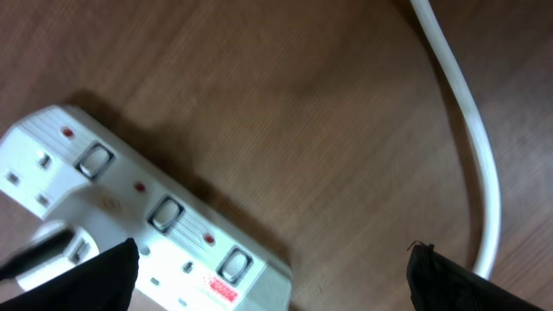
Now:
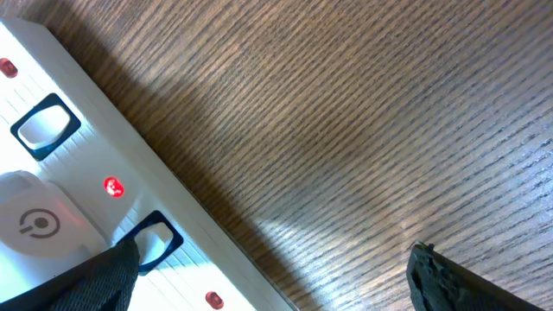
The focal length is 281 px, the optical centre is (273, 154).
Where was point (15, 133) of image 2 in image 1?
[79, 168]
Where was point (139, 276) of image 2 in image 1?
[161, 236]
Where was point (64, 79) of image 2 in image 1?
[99, 133]
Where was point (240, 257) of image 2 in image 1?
[218, 219]
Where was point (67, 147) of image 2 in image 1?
[109, 170]
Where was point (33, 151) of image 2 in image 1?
[89, 177]
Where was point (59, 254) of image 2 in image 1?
[124, 217]
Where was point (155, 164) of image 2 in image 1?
[158, 173]
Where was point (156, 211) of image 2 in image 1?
[166, 196]
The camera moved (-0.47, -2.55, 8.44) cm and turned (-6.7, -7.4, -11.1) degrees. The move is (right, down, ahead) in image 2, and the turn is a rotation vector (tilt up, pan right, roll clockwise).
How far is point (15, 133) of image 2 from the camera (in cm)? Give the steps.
Same point in image 1: (79, 168)
Lens distortion: small
Without the rotation = (79, 168) rotated by (6.7, 7.4, 11.1) degrees = (131, 104)
Shift in x = 131 - 15 = 116 px
Pixels from centre = 131 - 273 = -142 px
Depth = (focal length * move right - pixels from centre * move ahead) / shift = (281 * (-0.47) - (-142) * 8.44) / 116 = (-132.07 - (-1198.48)) / 116 = 1066.41 / 116 = 9.2 cm
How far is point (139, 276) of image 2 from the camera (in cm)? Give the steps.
Same point in image 1: (161, 236)
Lens distortion: small
Without the rotation = (161, 236) rotated by (6.7, 7.4, 11.1) degrees = (193, 181)
Shift in y = 181 - 276 = -95 px
Pixels from centre = 181 - 154 = 27 px
Depth = (focal length * move down - pixels from centre * move ahead) / shift = (281 * (-2.55) - 27 * 8.44) / (-95) = (-716.55 - 227.88) / (-95) = -944.43 / (-95) = 9.9 cm
